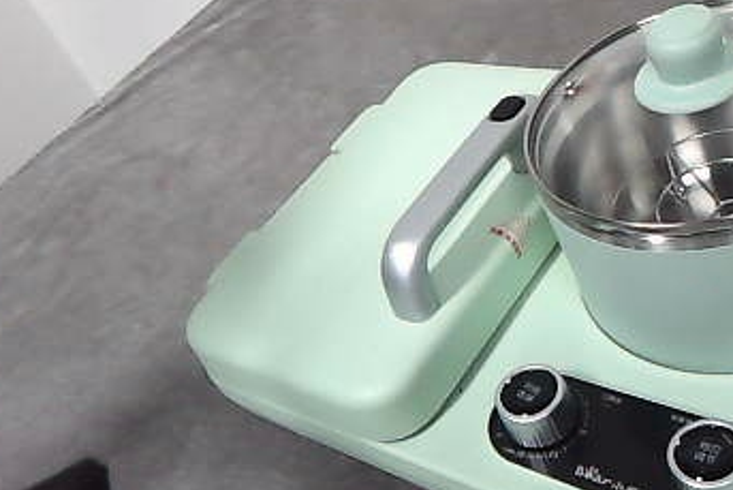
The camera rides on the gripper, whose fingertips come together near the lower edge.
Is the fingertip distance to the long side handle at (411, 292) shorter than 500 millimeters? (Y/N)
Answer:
Y.
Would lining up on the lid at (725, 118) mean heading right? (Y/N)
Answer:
Y.
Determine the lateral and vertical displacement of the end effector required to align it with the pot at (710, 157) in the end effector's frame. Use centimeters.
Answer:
The alignment correction needed for the pot at (710, 157) in gripper coordinates is 11.0 centimeters to the right and 4.3 centimeters down.
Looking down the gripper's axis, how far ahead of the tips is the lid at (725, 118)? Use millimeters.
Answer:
Close to 307 millimeters.
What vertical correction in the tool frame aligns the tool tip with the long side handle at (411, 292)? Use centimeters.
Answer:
The gripper's vertical error to the long side handle at (411, 292), expressed in its own frame, is 10.9 centimeters down.
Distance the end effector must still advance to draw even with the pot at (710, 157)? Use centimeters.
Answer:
Around 31.3 centimeters to go.
